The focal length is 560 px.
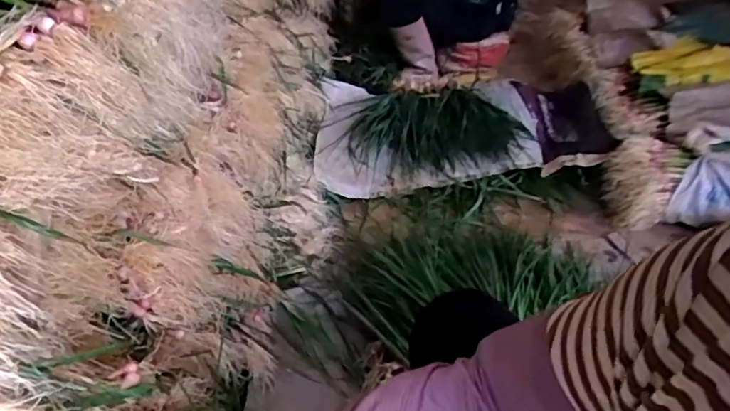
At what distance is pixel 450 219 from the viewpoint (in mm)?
1553

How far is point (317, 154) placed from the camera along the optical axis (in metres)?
1.63

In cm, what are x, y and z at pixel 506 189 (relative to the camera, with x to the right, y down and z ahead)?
(41.2, -4.6, 163.2)

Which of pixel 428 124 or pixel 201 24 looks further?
pixel 428 124

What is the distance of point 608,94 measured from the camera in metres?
2.03

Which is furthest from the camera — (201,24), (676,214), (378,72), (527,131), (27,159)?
(378,72)

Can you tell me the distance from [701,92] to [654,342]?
189.1cm

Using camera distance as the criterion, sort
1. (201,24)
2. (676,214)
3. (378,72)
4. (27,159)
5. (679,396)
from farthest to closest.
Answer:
(378,72)
(676,214)
(201,24)
(27,159)
(679,396)

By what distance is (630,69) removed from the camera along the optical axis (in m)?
2.15

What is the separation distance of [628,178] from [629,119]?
14.10 inches

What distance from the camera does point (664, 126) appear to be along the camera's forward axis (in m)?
1.74

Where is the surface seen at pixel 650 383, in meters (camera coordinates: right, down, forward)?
(0.138, 0.086, 0.272)

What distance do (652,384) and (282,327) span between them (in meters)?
0.92

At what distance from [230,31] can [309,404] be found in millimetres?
705

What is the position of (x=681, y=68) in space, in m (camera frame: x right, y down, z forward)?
(1.146, -0.496, 2.037)

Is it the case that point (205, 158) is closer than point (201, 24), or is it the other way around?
point (201, 24)

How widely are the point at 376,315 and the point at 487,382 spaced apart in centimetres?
66.0

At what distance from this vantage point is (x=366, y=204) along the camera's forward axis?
62.53 inches

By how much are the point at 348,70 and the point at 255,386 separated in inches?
62.80

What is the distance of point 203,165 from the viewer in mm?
860

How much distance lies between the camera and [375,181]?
1640 millimetres

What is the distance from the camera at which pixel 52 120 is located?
526mm

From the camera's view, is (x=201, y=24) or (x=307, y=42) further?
(x=307, y=42)
